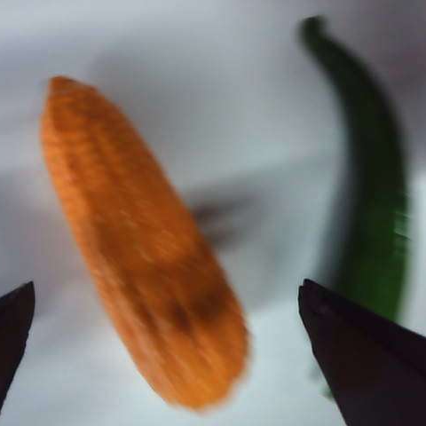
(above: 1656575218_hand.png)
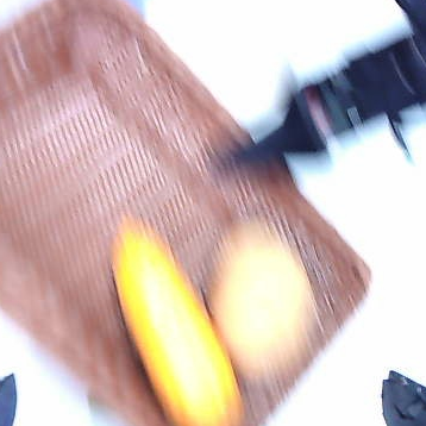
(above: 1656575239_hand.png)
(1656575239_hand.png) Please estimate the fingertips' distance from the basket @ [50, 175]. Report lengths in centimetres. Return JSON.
{"value_cm": 29.0}

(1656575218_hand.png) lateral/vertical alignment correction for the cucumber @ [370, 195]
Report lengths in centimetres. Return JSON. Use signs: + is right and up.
{"right_cm": 9.5, "up_cm": 1.3}

